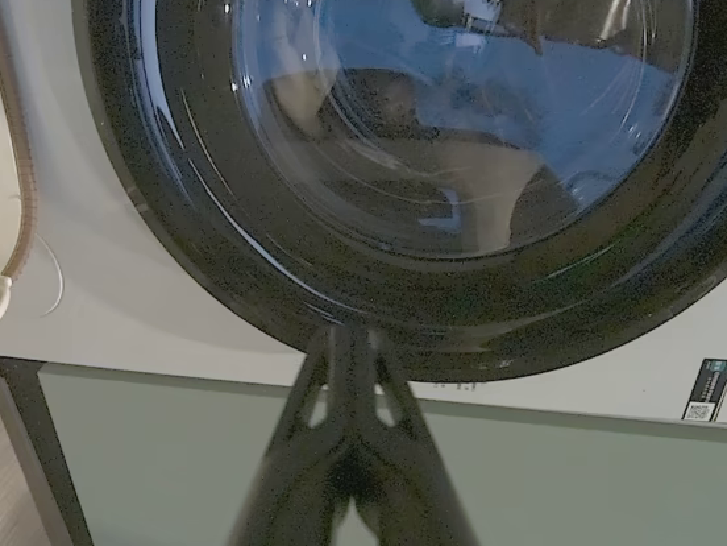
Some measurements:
(1) How far into the scene is the surface at (391, 271), counting from the camera? (Unit: centimetres) Reply in plain English.
Solution: 48.4 centimeters or so.
(2) Can you tell how much farther the camera is from the surface at (686, 533) than from the surface at (336, 198)? (Unit: centimetres) Reply in plain English.
Solution: Just about 10.9 centimeters.
(3) What depth does the camera see the surface at (673, 203) at? (Unit: centimetres) Reply in plain English.
Solution: 42.1 centimeters.
(4) In the actual world, the surface at (115, 424) is how far from the surface at (673, 203)? (Unit: centimetres) Reply in plain English.
Solution: Around 55.5 centimeters.
(5) distance from camera to the surface at (522, 133)? (Unit: centimetres) Reply in plain English.
Solution: Close to 43.9 centimeters.
(6) What is the true 3D distance from the surface at (686, 533) to the surface at (336, 198)? (Unit: centimetres) Reply in plain English.
Solution: Estimated: 45.1 centimeters.
(7) Work out how far the surface at (391, 271) is from the surface at (522, 133). (Unit: centimetres) Reply in plain English.
Solution: My estimate is 13.6 centimeters.
(8) Quick one: depth of the surface at (198, 354)? (Unit: centimetres) Reply in plain English.
Solution: The camera is 58.5 centimeters from the surface at (198, 354).
